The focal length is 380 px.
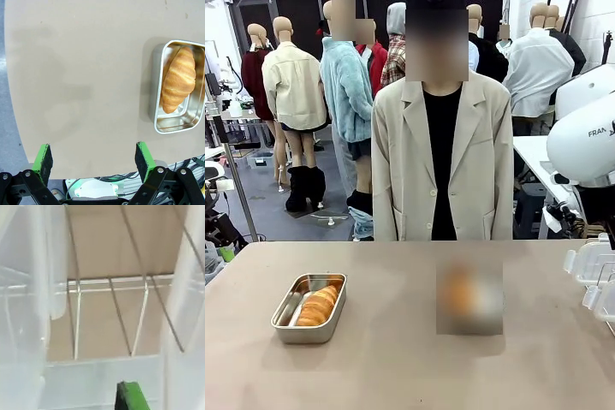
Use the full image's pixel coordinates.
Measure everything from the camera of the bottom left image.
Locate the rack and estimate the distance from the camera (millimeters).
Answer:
(100, 279), 334 millimeters

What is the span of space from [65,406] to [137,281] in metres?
1.22

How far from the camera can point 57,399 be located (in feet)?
4.91

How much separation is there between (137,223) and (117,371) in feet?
4.42

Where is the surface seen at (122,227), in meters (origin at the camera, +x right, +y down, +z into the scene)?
(0.017, -0.062, 0.298)

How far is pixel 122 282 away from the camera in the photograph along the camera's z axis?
0.34 meters

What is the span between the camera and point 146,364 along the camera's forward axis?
5.345 ft

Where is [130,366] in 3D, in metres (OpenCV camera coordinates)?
(0.125, 0.248, 1.620)

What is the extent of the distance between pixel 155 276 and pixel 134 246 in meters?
0.04

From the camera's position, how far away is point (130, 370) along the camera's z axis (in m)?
1.60

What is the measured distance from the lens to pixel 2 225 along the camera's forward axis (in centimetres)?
16.4

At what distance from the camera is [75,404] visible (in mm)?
1484

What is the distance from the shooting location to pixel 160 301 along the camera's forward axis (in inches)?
13.77

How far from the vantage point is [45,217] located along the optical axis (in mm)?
274
